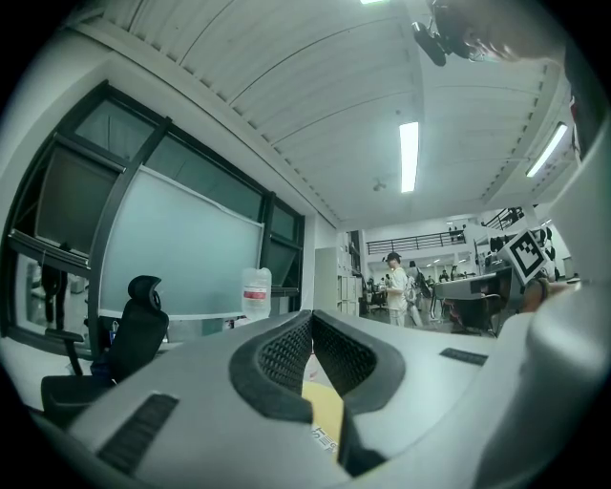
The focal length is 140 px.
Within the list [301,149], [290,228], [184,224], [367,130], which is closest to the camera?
[184,224]

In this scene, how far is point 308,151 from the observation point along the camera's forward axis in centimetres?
175.7

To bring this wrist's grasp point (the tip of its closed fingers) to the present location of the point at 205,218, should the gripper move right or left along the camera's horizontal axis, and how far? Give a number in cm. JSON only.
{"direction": "left", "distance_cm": 106.5}

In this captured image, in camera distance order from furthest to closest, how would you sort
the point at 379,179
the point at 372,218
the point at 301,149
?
the point at 372,218 > the point at 379,179 > the point at 301,149

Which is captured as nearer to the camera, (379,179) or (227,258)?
(227,258)

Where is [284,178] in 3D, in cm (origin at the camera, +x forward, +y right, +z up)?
(199.0, -32.3, 93.3)

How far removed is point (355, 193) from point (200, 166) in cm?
246.7

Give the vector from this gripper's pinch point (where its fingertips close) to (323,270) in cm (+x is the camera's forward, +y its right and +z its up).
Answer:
(228.6, 25.9, -42.4)

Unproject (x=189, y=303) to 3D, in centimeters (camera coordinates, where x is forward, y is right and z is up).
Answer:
(107.8, -109.8, -57.0)

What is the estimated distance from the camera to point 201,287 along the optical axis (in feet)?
3.984

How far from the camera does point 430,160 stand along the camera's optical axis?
1.561 meters

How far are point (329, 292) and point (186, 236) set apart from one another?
204.5 cm

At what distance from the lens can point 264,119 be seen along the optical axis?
1317 millimetres

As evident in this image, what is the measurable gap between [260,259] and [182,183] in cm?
126.8

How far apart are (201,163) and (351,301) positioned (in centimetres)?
298.9

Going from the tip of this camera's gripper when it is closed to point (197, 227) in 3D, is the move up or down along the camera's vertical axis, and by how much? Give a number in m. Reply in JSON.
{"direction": "up", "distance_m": 0.198}

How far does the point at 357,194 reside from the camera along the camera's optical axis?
2614 mm

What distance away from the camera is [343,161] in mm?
1895

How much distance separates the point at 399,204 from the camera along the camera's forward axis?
2.786 m

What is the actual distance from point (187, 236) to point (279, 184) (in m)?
1.380

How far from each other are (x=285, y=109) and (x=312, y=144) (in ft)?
1.833

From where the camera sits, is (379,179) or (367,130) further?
(379,179)

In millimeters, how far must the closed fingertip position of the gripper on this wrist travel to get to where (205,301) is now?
1602

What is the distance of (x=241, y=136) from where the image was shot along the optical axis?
4.312 feet

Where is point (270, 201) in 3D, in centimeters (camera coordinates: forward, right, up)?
(212.0, -55.5, 62.8)

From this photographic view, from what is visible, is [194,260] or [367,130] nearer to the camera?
[194,260]

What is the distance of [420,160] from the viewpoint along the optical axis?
161.1cm
